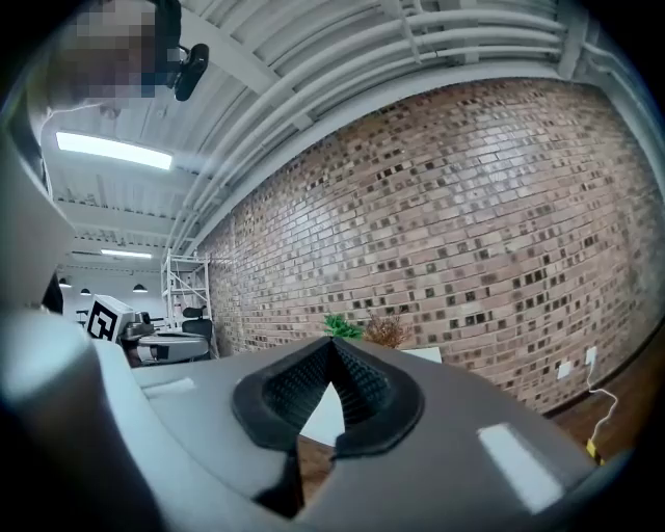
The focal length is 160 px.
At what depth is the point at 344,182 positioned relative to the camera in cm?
99.2

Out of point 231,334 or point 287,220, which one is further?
point 231,334

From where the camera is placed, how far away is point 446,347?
2.084ft

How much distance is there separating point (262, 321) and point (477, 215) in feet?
5.705

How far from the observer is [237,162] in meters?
1.323

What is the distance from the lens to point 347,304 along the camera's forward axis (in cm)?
92.7

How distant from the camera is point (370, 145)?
91.1 cm

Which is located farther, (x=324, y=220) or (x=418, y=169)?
(x=324, y=220)

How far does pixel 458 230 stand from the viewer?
2.138ft

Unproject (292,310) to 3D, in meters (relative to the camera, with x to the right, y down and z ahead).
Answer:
(-0.314, 0.371, 1.141)

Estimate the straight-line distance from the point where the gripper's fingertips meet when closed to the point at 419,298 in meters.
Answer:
0.779

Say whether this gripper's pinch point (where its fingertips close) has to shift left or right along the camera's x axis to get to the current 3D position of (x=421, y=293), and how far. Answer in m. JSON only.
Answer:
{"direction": "right", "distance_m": 0.453}

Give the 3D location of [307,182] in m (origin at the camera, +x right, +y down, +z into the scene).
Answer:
(-0.213, -0.631, 1.162)

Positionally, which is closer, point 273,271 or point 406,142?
point 406,142

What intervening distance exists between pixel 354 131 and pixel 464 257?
112.9 cm

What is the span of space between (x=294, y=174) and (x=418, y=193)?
3.338 ft

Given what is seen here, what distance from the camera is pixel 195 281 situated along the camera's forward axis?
246.1 cm

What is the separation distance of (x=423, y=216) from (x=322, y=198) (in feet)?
2.216

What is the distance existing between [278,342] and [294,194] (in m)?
1.246

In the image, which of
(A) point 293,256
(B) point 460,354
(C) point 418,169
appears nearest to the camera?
(B) point 460,354

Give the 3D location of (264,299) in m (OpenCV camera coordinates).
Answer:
(-0.619, 0.343, 1.312)

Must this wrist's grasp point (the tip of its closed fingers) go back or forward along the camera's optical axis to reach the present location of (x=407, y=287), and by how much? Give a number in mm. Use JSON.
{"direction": "forward", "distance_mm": 659}

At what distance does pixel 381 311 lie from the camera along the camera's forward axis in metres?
0.824

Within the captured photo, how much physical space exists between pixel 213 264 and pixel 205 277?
0.297 m

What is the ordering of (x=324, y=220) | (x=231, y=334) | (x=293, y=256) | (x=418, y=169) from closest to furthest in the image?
(x=418, y=169) → (x=324, y=220) → (x=293, y=256) → (x=231, y=334)

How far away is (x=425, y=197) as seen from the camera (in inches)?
29.12

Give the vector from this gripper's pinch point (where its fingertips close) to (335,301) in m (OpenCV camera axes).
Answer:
(0.016, 0.202, 0.863)
